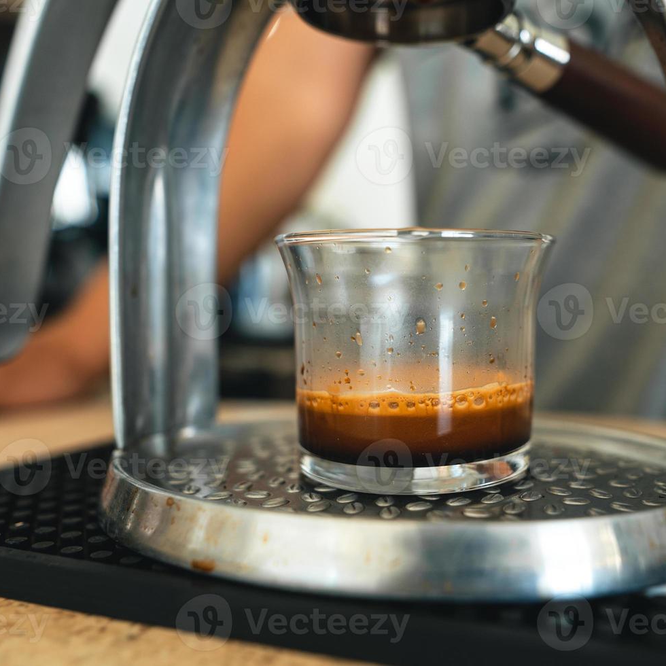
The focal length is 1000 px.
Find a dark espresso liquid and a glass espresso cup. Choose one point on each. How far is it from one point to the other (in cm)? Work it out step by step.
Dark espresso liquid: pixel (416, 425), depth ≈ 27.6 cm
Glass espresso cup: pixel (414, 357), depth ≈ 27.6 cm
Gap across the image ≈ 1.9 cm
Depth gap = 27.6 − 27.6 = 0.0 cm
Total distance = √(gap across the image² + depth gap²) = √(1.9² + 0.0²) = 1.9 cm
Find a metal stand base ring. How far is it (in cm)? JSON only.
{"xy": [431, 538], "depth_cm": 23.5}
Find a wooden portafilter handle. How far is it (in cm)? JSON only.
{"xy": [586, 88], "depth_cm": 31.6}
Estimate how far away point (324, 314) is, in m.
0.287
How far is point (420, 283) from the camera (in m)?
0.273
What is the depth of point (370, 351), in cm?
27.9
